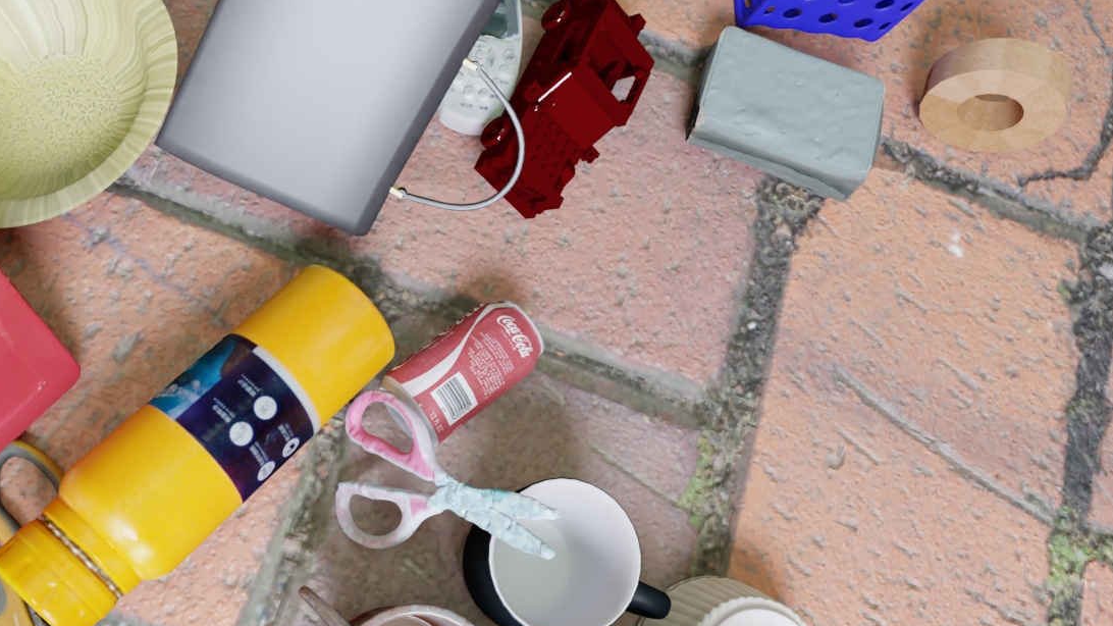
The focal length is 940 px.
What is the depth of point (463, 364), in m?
0.55
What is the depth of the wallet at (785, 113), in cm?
66.8
